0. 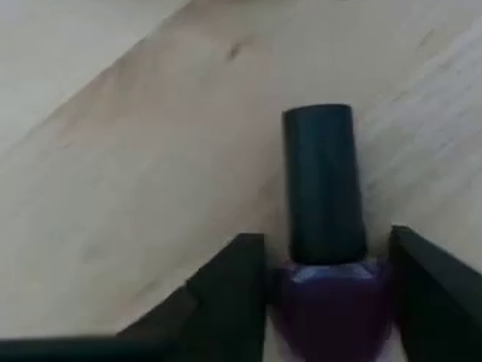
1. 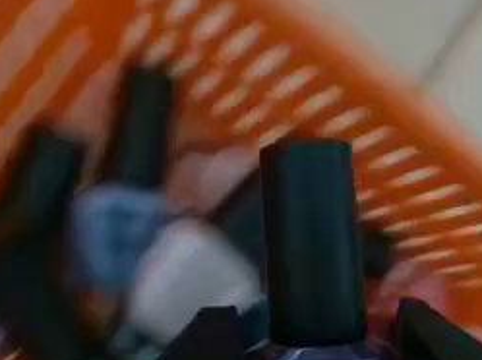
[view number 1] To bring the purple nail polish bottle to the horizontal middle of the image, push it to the right.
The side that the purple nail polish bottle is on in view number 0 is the right.
